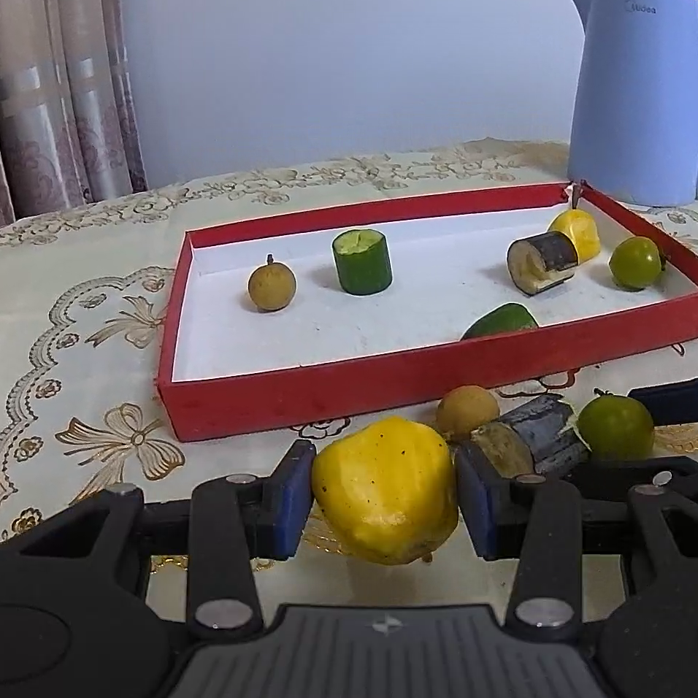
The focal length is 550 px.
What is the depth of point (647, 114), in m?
0.471
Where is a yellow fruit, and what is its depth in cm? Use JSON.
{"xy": [383, 483], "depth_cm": 13.4}
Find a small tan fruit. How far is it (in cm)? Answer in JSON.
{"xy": [274, 282], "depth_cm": 32.6}
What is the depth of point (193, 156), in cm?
124.4
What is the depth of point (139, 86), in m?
1.157
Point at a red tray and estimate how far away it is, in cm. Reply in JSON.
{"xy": [278, 388], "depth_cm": 23.4}
